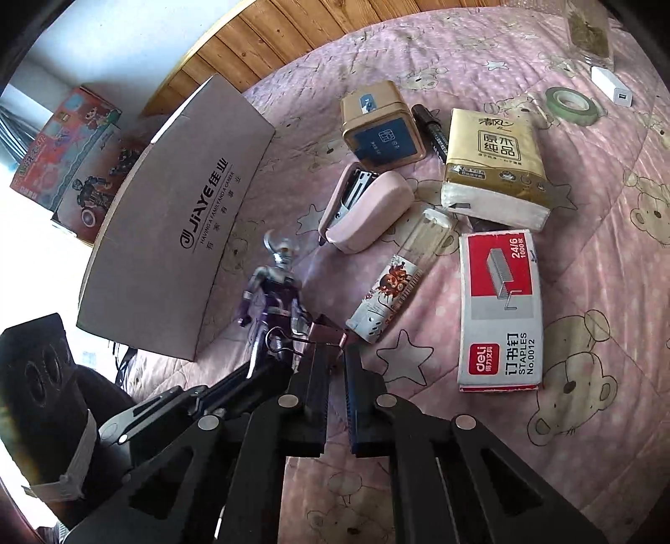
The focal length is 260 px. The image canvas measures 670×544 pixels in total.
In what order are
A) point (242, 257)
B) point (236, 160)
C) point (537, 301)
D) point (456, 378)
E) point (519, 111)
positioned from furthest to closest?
point (236, 160), point (242, 257), point (519, 111), point (456, 378), point (537, 301)

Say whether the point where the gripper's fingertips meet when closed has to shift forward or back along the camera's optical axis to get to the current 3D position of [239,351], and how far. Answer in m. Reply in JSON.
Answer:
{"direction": "forward", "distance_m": 0.054}

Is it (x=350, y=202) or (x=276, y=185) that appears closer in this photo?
(x=350, y=202)

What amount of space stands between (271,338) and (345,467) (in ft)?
0.272

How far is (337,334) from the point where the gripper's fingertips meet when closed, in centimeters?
1.0

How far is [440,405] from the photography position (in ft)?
0.342

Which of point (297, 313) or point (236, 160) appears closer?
point (297, 313)

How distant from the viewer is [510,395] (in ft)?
0.289

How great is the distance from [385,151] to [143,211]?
0.647ft

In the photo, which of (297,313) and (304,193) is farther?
(304,193)

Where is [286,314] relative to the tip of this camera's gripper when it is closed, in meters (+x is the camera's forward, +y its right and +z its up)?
(0.012, -0.028, 0.019)

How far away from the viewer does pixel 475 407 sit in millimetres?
95

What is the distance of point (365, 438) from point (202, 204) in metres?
0.240

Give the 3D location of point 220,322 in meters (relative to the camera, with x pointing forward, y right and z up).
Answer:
(0.210, -0.101, -0.034)

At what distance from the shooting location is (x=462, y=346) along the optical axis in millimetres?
96

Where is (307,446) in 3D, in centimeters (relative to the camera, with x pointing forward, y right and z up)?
(6.4, -0.8, -4.7)

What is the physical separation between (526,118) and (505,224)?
10.9cm

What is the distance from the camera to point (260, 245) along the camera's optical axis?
21.7 centimetres

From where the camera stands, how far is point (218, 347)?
20.0 cm

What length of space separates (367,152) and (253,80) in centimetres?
65.8

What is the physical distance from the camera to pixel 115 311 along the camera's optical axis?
0.488 ft

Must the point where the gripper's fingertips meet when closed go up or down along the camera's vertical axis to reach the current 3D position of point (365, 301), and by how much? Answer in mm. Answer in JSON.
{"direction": "up", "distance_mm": 27}

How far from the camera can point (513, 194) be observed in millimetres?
88

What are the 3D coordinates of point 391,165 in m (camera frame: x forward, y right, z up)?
(0.168, 0.041, 0.085)

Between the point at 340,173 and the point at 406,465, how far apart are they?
19.9 cm

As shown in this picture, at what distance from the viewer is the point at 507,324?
8.8cm

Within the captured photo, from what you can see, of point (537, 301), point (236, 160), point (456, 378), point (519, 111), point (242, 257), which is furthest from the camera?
point (236, 160)
